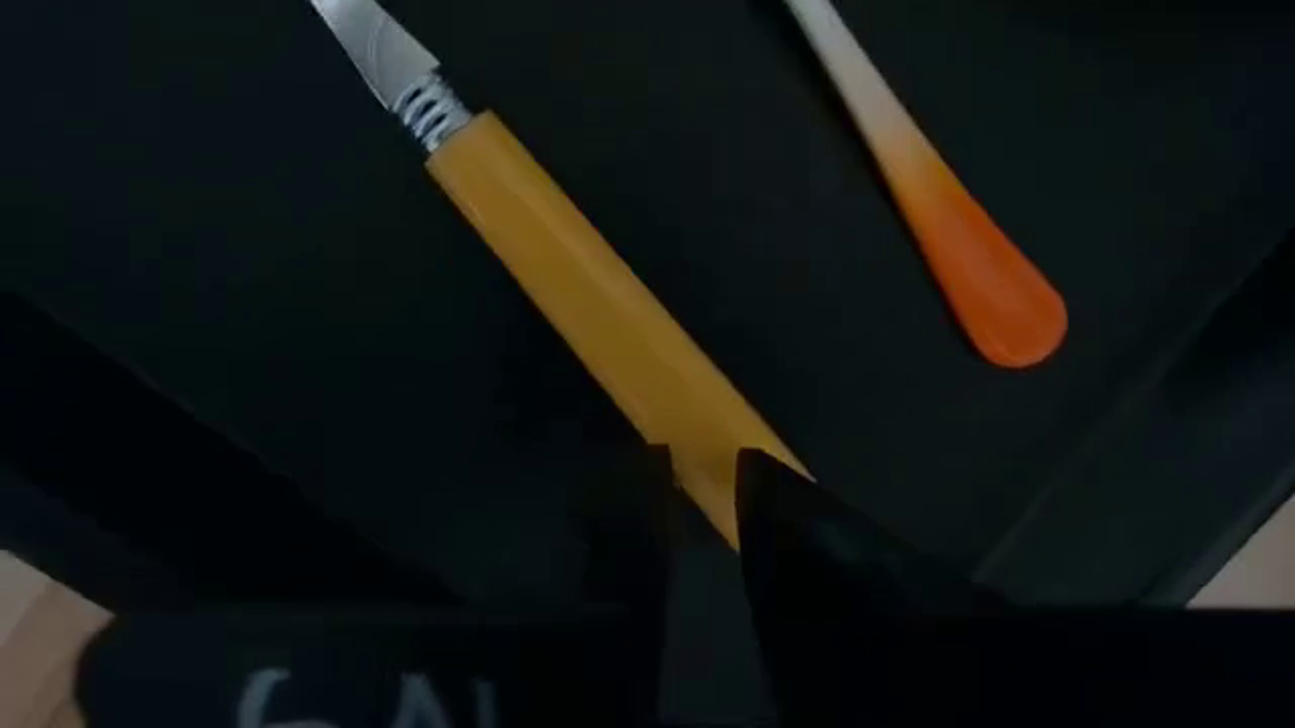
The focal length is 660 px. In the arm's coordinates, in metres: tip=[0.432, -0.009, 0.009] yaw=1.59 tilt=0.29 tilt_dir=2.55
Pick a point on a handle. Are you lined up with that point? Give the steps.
Handle: pixel (676, 397)
Going straight down, the gripper lands at: (713, 484)
Offset right in the picture ≈ -0.007 m
Offset up in the picture ≈ 0.015 m
Picture right, in the arm's axes = (cos(yaw), sin(yaw)) = (cos(1.59), sin(1.59)) = (-0.019, 1.000)
Picture up, in the arm's axes = (-sin(yaw), cos(yaw)) = (-1.000, -0.019)
Move = offset right × picture right + offset up × picture up = -0.007 × (-0.019, 1.000) + 0.015 × (-1.000, -0.019) = (-0.015, -0.007) m
Target = tip + move = (0.432, -0.009) + (-0.015, -0.007) = (0.417, -0.016) m
Distance to move = √((-0.015)² + (-0.007)²) = 0.017 m
Lined up (within 0.02 m)? 0.017 < 0.02, so yes
